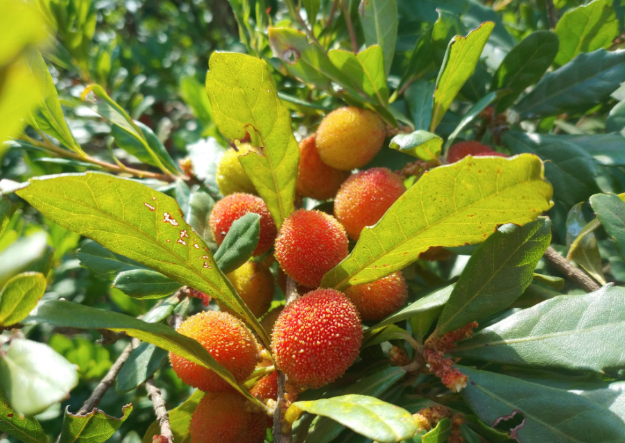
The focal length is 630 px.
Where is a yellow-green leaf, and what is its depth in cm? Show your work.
Pixel: (446, 214)
Edges: (323, 277), (542, 169)
Span in the image = sqrt((542 - 323)^2 + (277 - 169)^2) = 244 px
True span ≈ 4.1 cm
Distance = focal length * true span / span in the image = 630 * 4.1 / 244 = 10.6 cm
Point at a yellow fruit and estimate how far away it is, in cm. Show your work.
Pixel: (349, 137)
Edges: (319, 153), (383, 121)
Span in the image = sqrt((383 - 319)^2 + (153 - 121)^2) = 72 px
True span ≈ 1.7 cm
Distance = focal length * true span / span in the image = 630 * 1.7 / 72 = 14.9 cm
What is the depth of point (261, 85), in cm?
12.1
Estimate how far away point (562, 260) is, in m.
0.136
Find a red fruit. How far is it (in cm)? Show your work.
Pixel: (317, 338)
Edges: (292, 382), (342, 292)
Span in the image = sqrt((342 - 292)^2 + (382 - 292)^2) = 103 px
True span ≈ 1.9 cm
Distance = focal length * true span / span in the image = 630 * 1.9 / 103 = 11.6 cm
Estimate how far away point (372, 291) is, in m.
0.126
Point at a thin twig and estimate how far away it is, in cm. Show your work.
Pixel: (571, 271)
Edges: (545, 251), (595, 290)
Span in the image = sqrt((595 - 545)^2 + (290 - 251)^2) = 63 px
True span ≈ 1.4 cm
Distance = focal length * true span / span in the image = 630 * 1.4 / 63 = 14.0 cm
